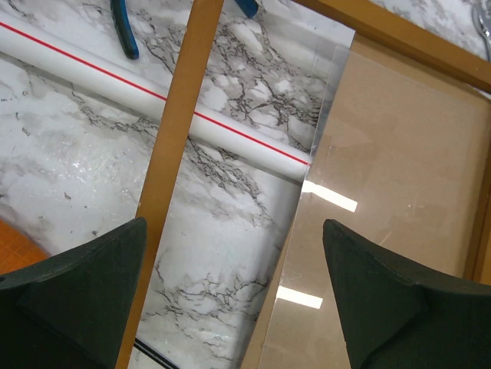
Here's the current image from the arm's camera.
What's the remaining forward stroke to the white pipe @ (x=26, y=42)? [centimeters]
11.7
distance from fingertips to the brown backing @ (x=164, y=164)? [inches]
2.5
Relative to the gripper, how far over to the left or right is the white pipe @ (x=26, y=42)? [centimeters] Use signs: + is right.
-13.8
